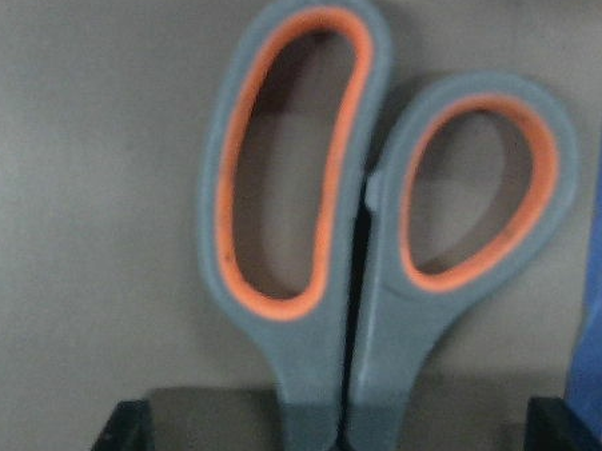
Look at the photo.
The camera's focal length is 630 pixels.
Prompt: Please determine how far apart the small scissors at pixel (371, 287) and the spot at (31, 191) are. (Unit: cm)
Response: Approx. 8.2 centimetres

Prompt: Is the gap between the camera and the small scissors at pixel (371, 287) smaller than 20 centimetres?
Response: Yes

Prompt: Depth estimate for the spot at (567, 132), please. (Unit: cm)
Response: Approx. 14.3 centimetres

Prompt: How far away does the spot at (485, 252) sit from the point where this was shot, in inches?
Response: Approx. 5.8 inches

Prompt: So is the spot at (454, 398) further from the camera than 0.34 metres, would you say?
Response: No

